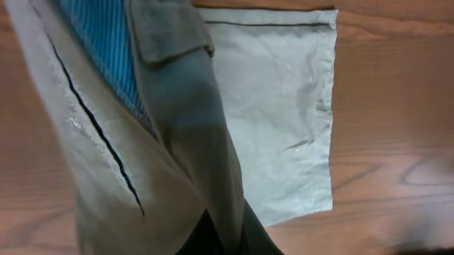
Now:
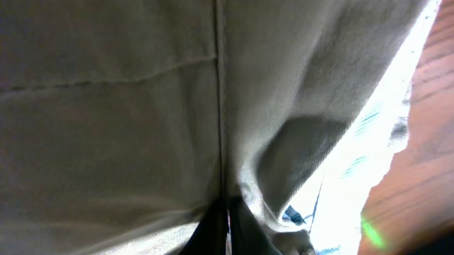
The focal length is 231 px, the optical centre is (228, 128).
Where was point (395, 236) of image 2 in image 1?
[390, 235]
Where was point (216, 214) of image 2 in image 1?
on the gripper
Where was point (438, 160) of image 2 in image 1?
[406, 187]
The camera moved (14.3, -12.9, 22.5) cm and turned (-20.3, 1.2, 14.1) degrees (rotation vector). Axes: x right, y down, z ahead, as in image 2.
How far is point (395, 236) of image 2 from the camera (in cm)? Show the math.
Same point in image 1: (390, 235)
Lens distortion: small
Without the rotation = (390, 235) rotated by (20.3, -1.2, -14.1) degrees = (383, 109)
Shift in y = 109 − 236 = -127 px
Pixels from centre = 109 − 128 = -19 px
Depth = (focal length × move down − pixels from centre × move ahead) / shift = (231 × (-12.9) − (-19) × 22.5) / (-127) = (-2979.9 − (-427.5)) / (-127) = -2552.4 / (-127) = 20.1 cm
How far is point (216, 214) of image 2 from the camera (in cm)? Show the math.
Same point in image 1: it moves with the camera, so can't triangulate
Estimated depth ≈ 7.7 cm
